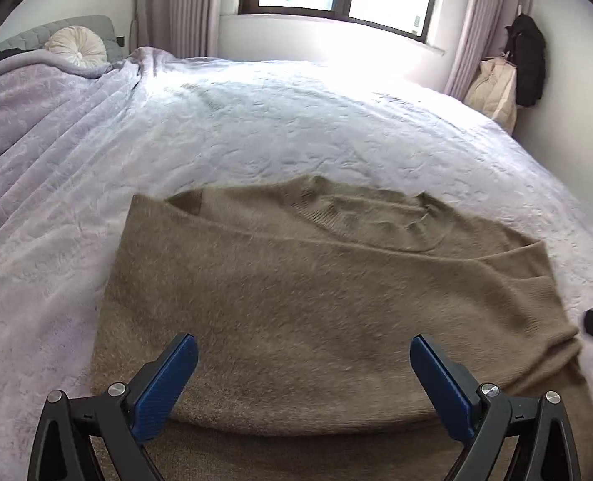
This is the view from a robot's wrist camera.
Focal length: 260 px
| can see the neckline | True. |
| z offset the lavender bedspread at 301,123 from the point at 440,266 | 212 mm. |
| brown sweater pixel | 321,292 |
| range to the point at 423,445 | 95 mm. |
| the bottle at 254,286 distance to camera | Not in view. |
